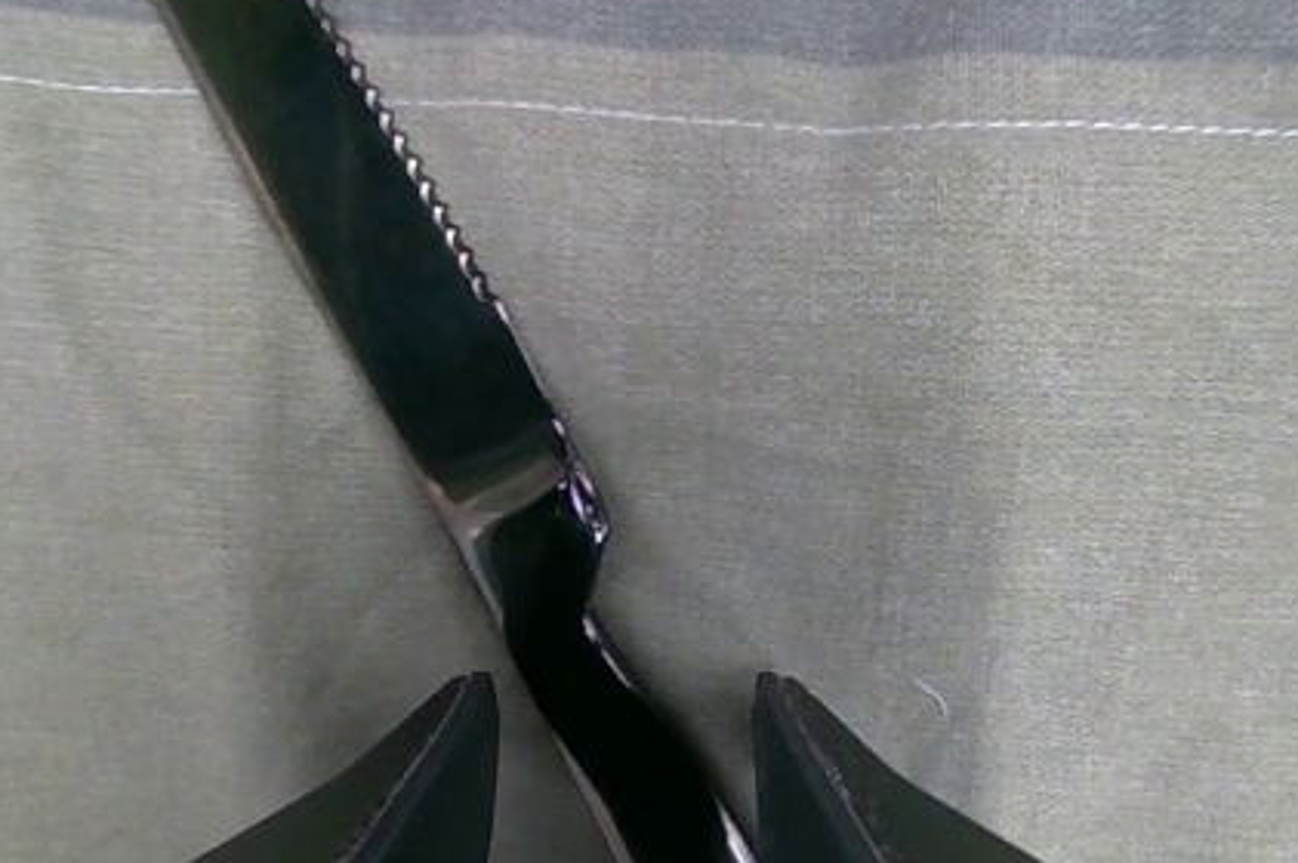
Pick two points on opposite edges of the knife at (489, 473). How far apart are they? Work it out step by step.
True size ≈ 1.8 cm
Edges: (433, 503), (567, 432)
Apparent size = √((567 − 433)² + (503 − 432)²) = 152 px
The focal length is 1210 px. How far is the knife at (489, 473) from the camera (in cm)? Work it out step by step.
Depth = focal length × true size / apparent size = 1210 × 1.8 / 152 = 14.3 cm
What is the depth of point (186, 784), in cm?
15.5
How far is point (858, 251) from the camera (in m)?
0.13
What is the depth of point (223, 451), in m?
0.15
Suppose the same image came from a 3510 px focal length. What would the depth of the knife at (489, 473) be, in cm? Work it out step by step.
Depth = focal length × true size / apparent size = 3510 × 1.8 / 152 = 41.6 cm
